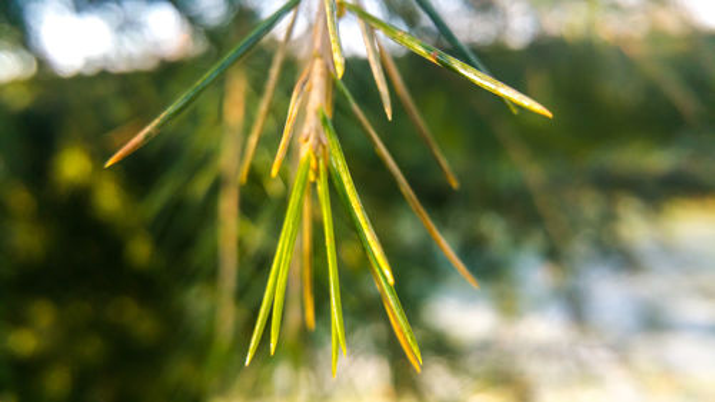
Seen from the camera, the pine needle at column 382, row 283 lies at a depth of 0.102 meters.
